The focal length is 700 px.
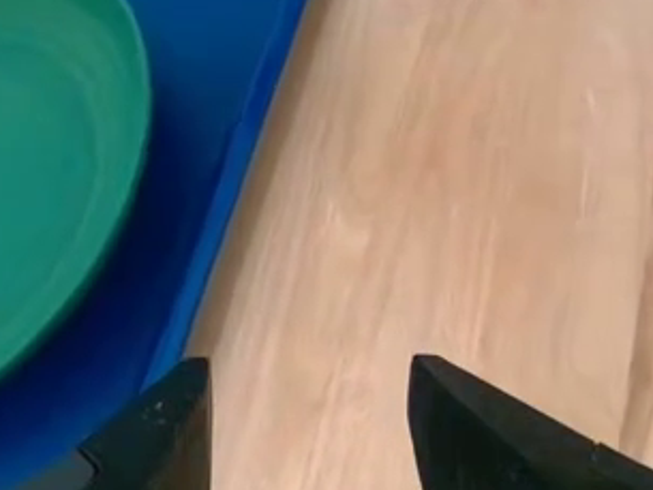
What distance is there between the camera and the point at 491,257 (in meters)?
0.259

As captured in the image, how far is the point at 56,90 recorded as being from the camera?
31.7 cm

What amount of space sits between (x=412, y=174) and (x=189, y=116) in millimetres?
105

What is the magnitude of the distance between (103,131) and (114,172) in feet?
0.091

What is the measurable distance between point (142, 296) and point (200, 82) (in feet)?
0.349

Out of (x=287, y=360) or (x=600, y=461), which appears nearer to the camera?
(x=600, y=461)

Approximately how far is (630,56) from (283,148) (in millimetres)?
140

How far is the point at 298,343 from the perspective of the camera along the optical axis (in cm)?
25.7

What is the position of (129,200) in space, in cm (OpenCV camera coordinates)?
(-7.3, -1.7, 25.0)

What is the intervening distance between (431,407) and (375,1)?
263 millimetres

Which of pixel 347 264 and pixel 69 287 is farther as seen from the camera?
pixel 347 264

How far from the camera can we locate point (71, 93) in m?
0.313

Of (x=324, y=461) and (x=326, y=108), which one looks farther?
(x=326, y=108)

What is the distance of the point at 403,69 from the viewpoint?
303 mm

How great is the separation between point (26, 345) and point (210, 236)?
7.7 centimetres

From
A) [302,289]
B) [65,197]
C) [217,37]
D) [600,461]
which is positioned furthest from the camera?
[217,37]

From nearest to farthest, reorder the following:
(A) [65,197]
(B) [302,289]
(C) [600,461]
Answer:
(C) [600,461]
(B) [302,289]
(A) [65,197]

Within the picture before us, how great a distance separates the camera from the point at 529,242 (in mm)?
259

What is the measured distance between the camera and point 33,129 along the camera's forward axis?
12.37 inches

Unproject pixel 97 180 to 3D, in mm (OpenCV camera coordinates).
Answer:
(-100, -28, 292)

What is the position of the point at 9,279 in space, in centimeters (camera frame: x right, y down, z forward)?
(-13.6, 1.4, 28.3)

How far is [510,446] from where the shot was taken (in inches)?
2.96

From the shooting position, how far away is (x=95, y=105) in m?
0.306
